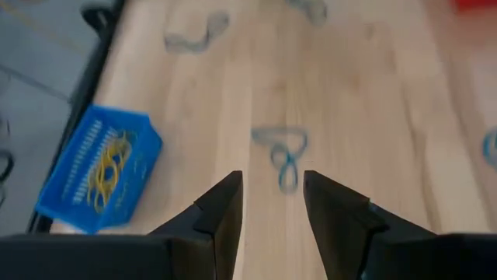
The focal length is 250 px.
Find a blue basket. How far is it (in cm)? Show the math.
Location: (63, 204)
Opposite edges: (63, 151), (143, 186)
Size in the image = sqrt((143 - 63)^2 + (186 - 151)^2) = 87 px
Real size ≈ 11.8 cm
Depth = focal length * real size / size in the image = 250 * 11.8 / 87 = 33.9 cm
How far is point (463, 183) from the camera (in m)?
0.246
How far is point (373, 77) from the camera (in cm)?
31.4
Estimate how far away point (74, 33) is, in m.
2.103
